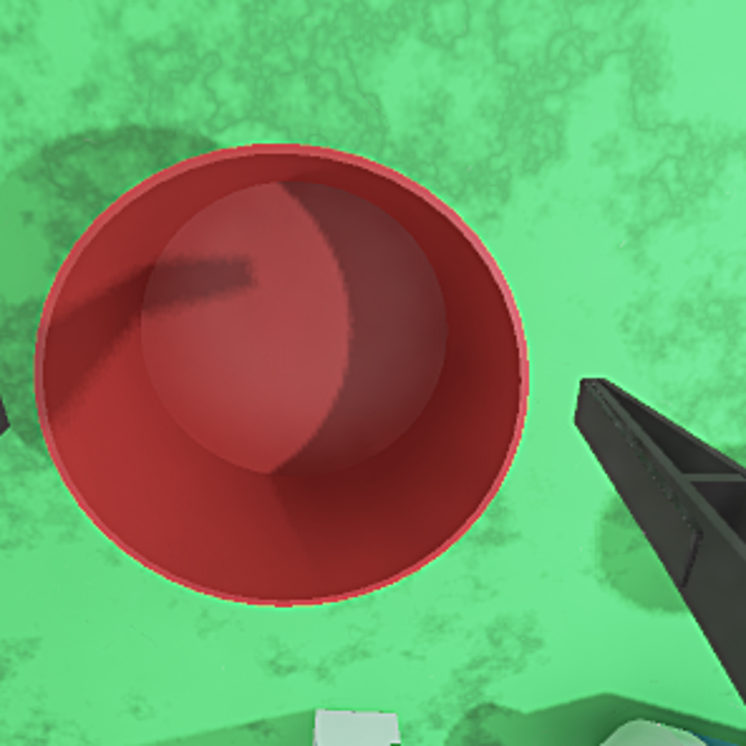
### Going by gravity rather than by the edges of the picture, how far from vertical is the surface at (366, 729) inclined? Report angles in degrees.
0

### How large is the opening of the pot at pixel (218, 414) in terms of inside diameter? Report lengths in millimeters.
116

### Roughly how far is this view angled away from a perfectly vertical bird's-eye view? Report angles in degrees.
20

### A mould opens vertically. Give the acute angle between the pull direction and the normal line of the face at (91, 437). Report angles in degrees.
83

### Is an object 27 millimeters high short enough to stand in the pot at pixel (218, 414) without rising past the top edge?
Yes.

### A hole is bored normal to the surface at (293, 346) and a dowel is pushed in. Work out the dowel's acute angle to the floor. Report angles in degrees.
90

